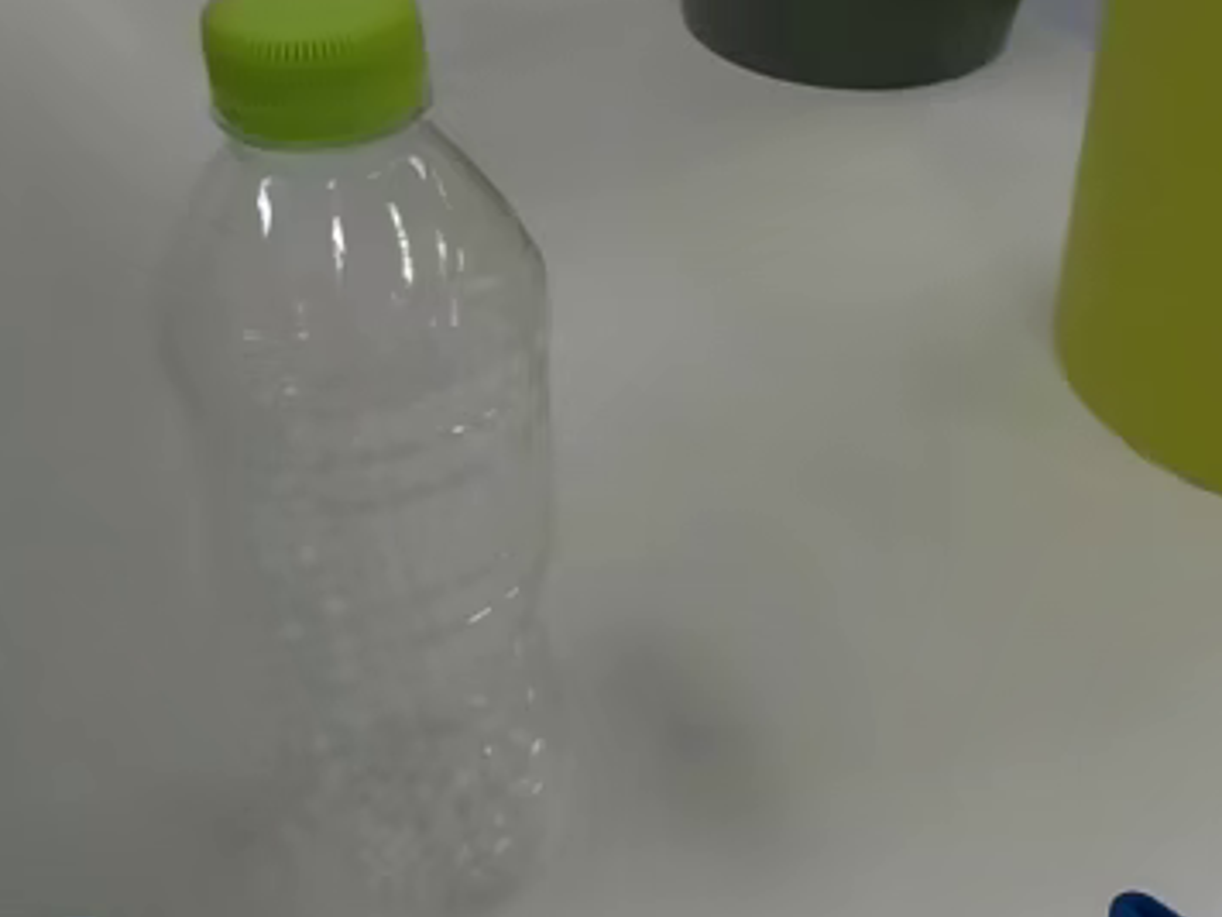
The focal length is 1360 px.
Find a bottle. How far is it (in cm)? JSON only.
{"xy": [362, 358], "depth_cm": 20.4}
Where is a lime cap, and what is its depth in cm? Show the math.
Position in the image: (276, 53)
Endpoints: (208, 65), (423, 44)
Apparent size = sqrt((423 - 208)**2 + (65 - 44)**2) = 216 px
Actual size ~ 3.0 cm
Distance = focal length * actual size / apparent size = 1360 * 3.0 / 216 = 18.9 cm
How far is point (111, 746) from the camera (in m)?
0.35
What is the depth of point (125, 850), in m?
0.33
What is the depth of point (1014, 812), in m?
0.34
